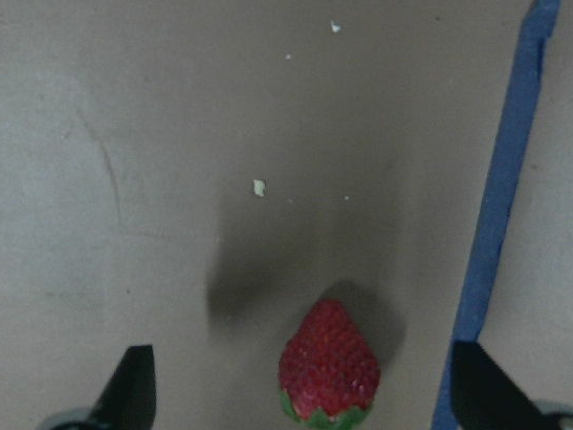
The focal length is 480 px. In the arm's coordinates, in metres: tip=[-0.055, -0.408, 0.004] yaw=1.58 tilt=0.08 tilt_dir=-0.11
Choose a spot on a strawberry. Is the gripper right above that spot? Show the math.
Strawberry: pixel (328, 367)
Where the gripper would land: (301, 357)
Gap right in the picture ≈ 0.008 m
Gap up in the picture ≈ 0.005 m (measured in the arm's xy plane; from this camera angle, the point appears below the landing spot)
Picture right, in the arm's axes = (cos(yaw), sin(yaw)) = (cos(1.58), sin(1.58)) = (-0.009, 1.000)
Picture up, in the arm's axes = (-sin(yaw), cos(yaw)) = (-1.000, -0.009)
Move = gap right × picture right + gap up × picture up = 0.008 × (-0.009, 1.000) + 0.005 × (-1.000, -0.009) = (-0.005, 0.008) m
Goal = tip + move = (-0.055, -0.408) + (-0.005, 0.008) = (-0.060, -0.400) m
Distance to move = √((-0.005)² + 0.008²) = 0.009 m
Lined up (within 0.02 m)? 0.009 < 0.02, so yes
